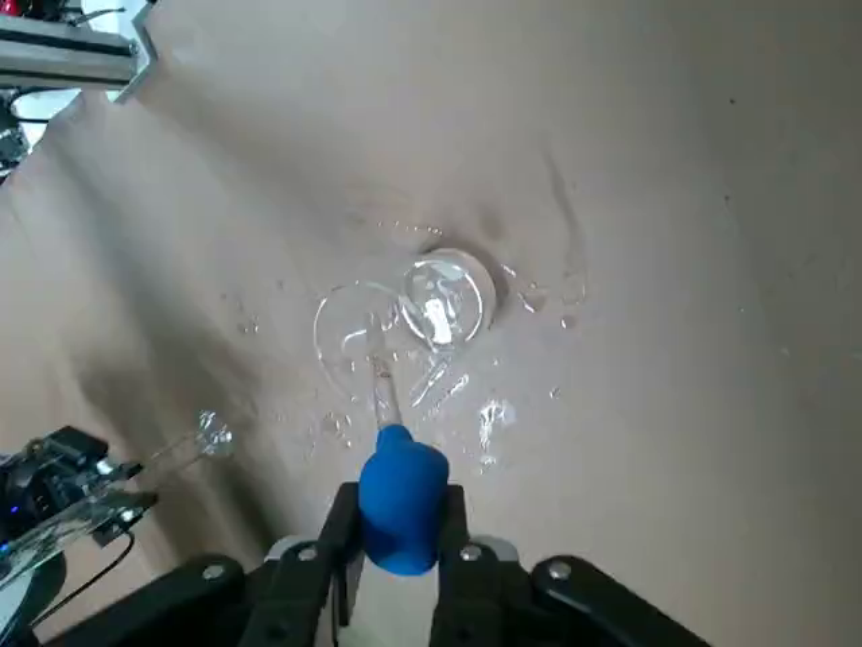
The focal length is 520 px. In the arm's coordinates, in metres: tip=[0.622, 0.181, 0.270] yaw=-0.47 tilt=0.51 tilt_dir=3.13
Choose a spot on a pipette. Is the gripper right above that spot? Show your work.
Pipette: pixel (404, 500)
Where the gripper would land: (586, 292)
Gap right in the image ≈ 0.009 m (measured in the arm's xy plane; from this camera angle, the point appears left of the landing spot)
Gap up in the image ≈ 0.017 m (measured in the arm's xy plane; from this camera angle, the point appears below the landing spot)
Image right, in the arm's axes = (cos(yaw), sin(yaw)) = (cos(-0.47), sin(-0.47)) = (0.892, -0.453)
Image up, in the arm's axes = (-sin(yaw), cos(yaw)) = (0.453, 0.892)
Move = gap right · image right + gap up · image up = 0.009 · (0.892, -0.453) + 0.017 · (0.453, 0.892) = (0.016, 0.011) m
Target = tip + move = (0.622, 0.181) + (0.016, 0.011) = (0.638, 0.192) m
Distance to move = √(0.016² + 0.011²) = 0.019 m
Lined up (within 0.02 m)? 0.019 < 0.02, so yes
